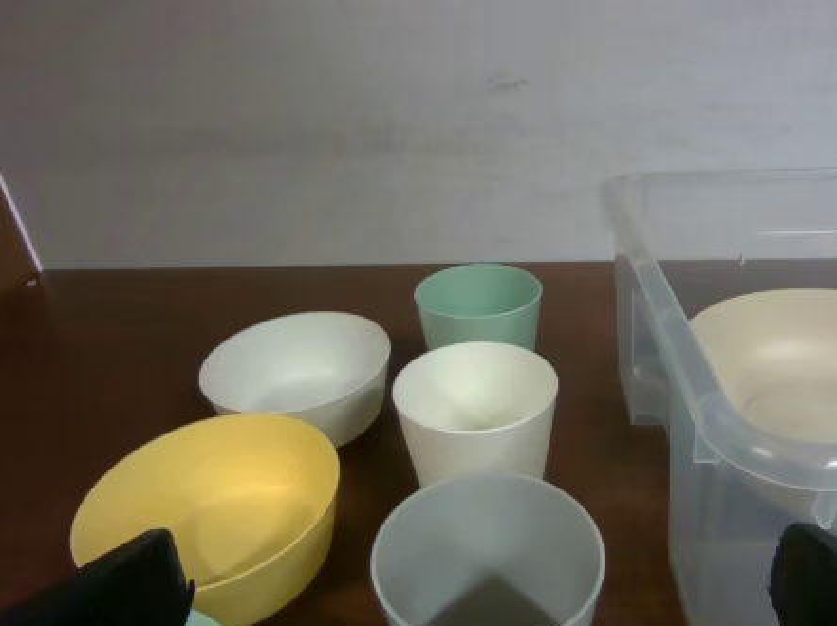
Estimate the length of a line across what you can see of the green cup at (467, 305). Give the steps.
Physical size ≈ 7.7 cm
Edge pixels: (418, 305), (539, 307)
Size in pixels = √((539 − 418)² + (307 − 305)²) = 121 px
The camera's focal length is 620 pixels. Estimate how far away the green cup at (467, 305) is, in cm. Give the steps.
Distance from the camera = focal length × physical size ÷ size in pixels = 620 × 7.7 ÷ 121 = 39.5 cm
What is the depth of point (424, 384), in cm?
31.2
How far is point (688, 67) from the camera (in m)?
0.535
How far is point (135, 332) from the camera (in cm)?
54.1
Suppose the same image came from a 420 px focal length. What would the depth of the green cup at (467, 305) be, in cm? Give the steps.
Distance from the camera = focal length × physical size ÷ size in pixels = 420 × 7.7 ÷ 121 = 26.7 cm
